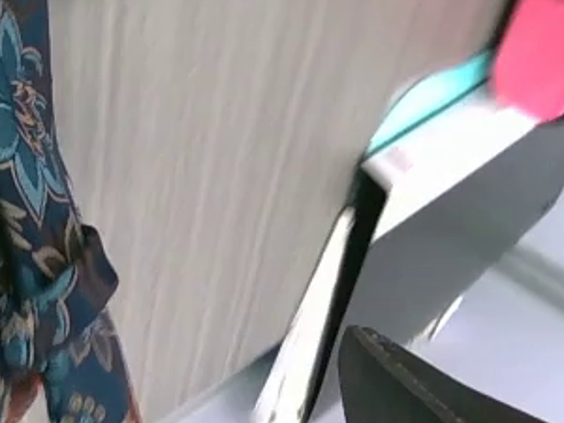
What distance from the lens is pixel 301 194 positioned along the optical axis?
365 mm

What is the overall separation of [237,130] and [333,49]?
0.06 meters

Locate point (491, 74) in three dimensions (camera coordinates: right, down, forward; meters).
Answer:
(0.120, -0.079, 0.457)

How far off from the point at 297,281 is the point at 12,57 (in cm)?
31.6

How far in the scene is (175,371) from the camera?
371 mm

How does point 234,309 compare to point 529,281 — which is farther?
point 529,281

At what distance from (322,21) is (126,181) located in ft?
0.33

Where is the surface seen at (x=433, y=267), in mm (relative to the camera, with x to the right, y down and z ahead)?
(96, 37, 497)

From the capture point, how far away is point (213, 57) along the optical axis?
0.832 feet

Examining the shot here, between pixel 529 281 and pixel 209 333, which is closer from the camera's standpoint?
pixel 209 333

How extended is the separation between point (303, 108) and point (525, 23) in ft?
0.56

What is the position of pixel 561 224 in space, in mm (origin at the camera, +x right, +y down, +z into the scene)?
(250, 13, 713)

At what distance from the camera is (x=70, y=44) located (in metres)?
0.20

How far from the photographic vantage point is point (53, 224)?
0.409ft

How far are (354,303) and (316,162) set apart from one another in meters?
0.11

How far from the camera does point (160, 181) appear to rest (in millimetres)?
269

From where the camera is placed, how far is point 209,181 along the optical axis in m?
0.29

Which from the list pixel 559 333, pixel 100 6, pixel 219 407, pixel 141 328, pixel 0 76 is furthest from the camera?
pixel 559 333

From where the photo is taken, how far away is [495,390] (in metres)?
0.62

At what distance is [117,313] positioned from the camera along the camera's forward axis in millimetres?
296

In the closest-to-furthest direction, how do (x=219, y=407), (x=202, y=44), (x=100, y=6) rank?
(x=100, y=6) < (x=202, y=44) < (x=219, y=407)

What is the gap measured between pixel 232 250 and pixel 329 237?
9.3 centimetres

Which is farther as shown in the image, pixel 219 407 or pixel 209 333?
pixel 219 407
